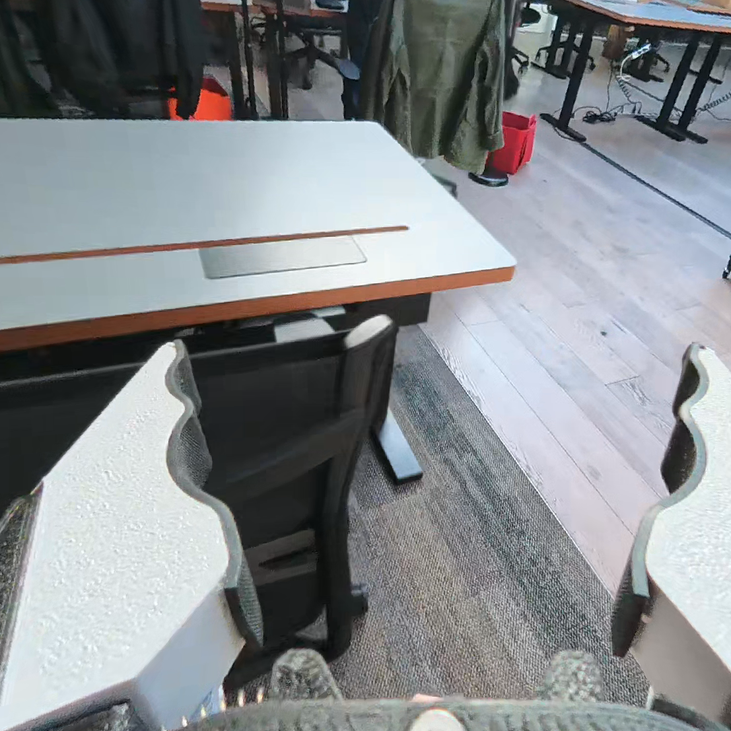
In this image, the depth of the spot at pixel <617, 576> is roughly 125.5 centimeters.
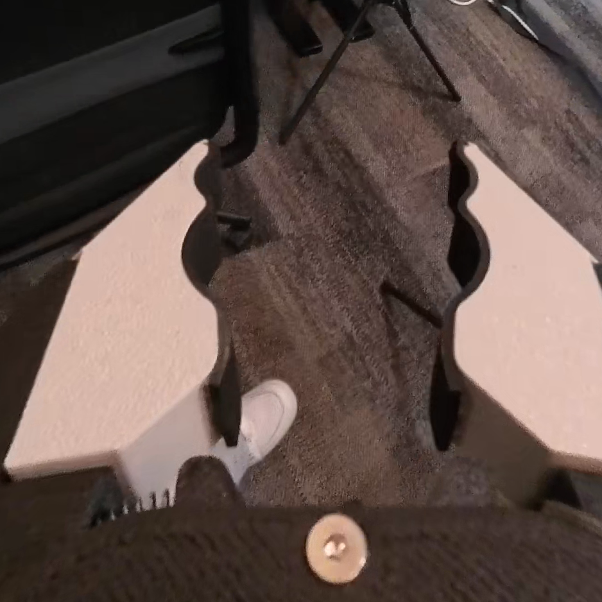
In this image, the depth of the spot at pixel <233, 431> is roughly 8.8 centimeters.
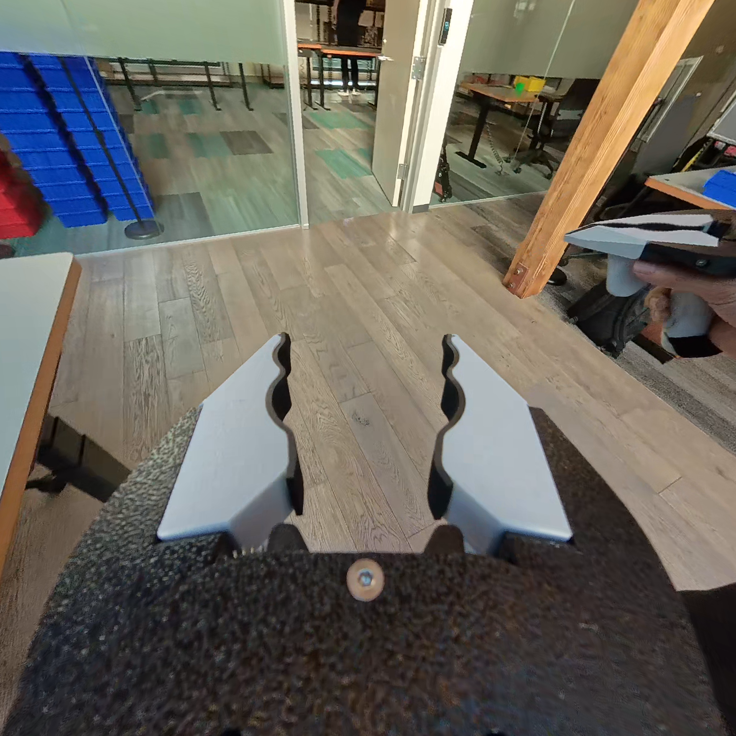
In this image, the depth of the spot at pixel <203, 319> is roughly 168.2 centimeters.
